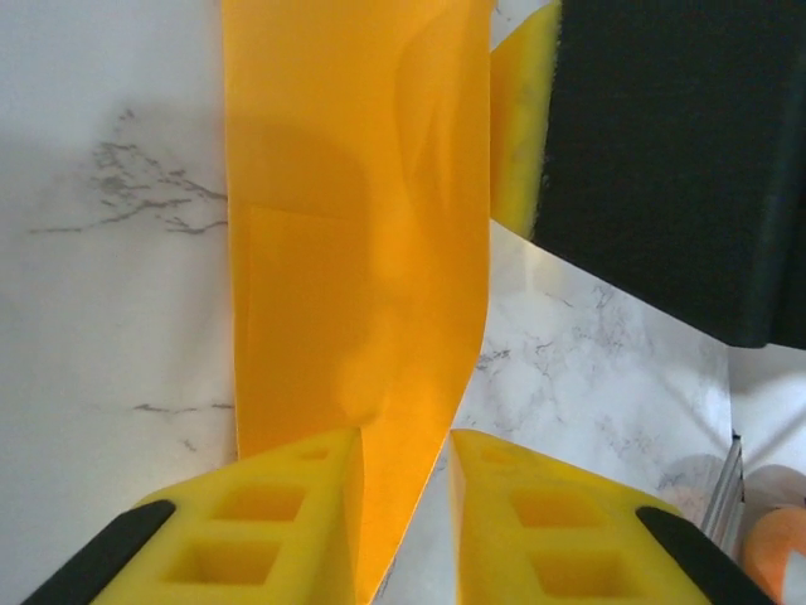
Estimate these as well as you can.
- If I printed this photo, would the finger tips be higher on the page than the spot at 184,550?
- Yes.
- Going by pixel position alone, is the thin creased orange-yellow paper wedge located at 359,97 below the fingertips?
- No.
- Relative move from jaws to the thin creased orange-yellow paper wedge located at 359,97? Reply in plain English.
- Shift 1.0 cm to the left, 5.9 cm up and 3.9 cm forward.
